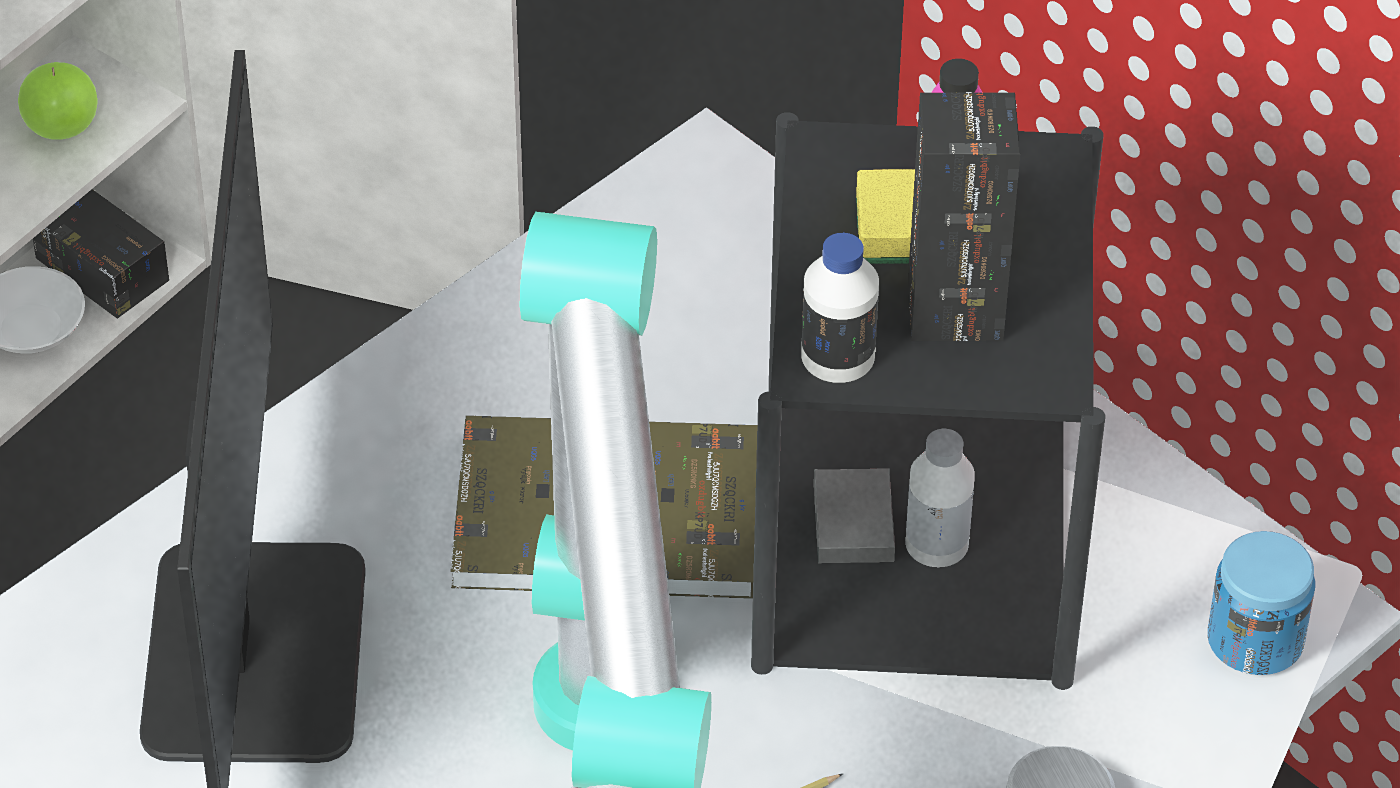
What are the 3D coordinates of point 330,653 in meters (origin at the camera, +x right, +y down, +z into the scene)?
(-0.298, 0.210, 3.432)

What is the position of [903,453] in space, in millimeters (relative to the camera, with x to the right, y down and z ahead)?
(171, 50, 3578)

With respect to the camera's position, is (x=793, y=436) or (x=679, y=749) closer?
(x=679, y=749)

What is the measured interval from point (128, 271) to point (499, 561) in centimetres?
123.8

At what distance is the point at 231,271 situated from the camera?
3.20 meters

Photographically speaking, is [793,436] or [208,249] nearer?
[793,436]

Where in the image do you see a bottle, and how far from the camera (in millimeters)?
(840, 311), 3145 millimeters

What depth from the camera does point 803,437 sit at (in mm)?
3589

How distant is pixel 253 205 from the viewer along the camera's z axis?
3360 millimetres

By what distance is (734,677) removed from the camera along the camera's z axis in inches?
135.11

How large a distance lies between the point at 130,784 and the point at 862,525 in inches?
24.93

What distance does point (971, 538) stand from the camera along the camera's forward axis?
3518 millimetres

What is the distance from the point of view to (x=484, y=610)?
347.5 cm

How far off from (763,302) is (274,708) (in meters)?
0.60

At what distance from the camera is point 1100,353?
4.11 metres

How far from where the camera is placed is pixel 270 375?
4.60 meters

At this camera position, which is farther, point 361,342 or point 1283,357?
point 361,342

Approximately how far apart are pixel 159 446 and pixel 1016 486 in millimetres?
1287
